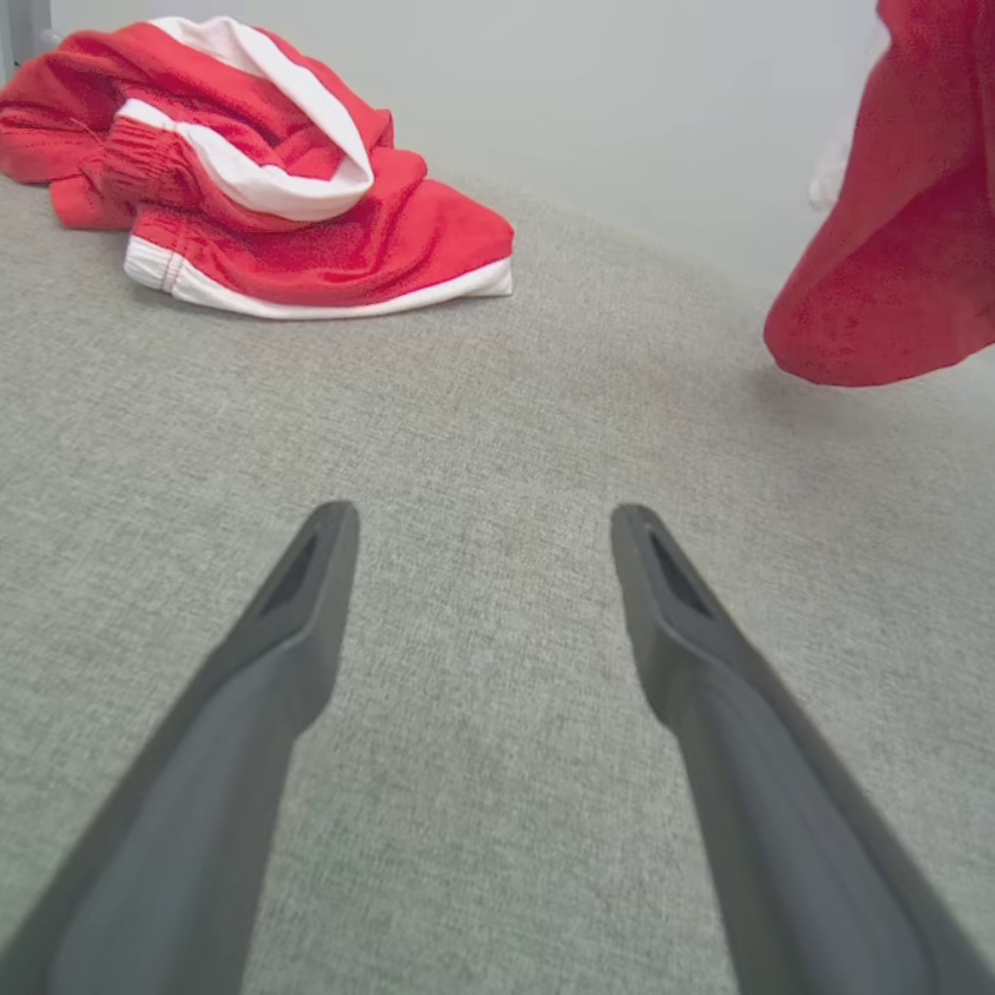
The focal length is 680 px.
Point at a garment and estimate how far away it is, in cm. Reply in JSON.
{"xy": [198, 140], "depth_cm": 21.7}
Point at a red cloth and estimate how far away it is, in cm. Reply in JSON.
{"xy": [941, 257], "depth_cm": 21.7}
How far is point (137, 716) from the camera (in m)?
0.139
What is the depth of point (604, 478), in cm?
22.1
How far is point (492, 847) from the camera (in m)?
0.140
